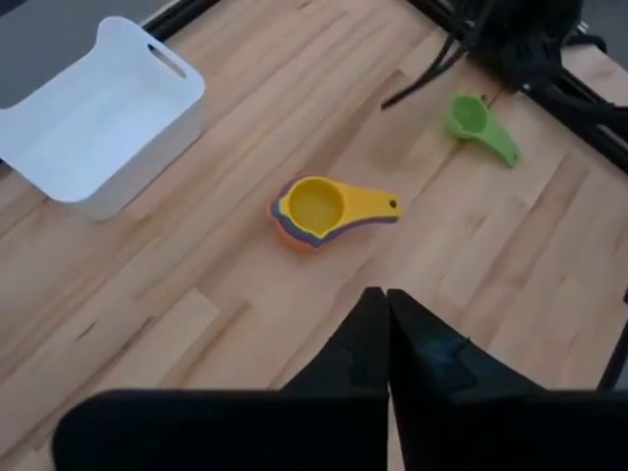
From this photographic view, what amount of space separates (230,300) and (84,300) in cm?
15.0

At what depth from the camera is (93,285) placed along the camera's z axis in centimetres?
47.3

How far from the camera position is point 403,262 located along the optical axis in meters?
0.526

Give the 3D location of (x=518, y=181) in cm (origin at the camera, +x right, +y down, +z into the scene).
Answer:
(29.6, -7.8, 58.7)

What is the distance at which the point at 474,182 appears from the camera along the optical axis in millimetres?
576

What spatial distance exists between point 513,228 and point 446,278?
0.423ft

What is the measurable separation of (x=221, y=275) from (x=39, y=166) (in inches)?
9.18

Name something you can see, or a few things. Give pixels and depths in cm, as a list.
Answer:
- white basket [88, 124]: 52.0 cm

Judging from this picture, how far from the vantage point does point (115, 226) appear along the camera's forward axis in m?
0.495

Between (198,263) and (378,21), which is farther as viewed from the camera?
(378,21)

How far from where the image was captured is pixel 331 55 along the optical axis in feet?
1.995

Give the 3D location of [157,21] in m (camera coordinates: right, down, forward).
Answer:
(-0.201, -0.277, 0.568)

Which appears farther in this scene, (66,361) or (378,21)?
(378,21)

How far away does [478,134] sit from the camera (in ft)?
1.863

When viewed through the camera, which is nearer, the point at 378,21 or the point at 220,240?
the point at 220,240

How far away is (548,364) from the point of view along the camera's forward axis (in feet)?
1.675

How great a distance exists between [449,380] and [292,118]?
53.8cm

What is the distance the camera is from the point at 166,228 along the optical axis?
1.646 feet
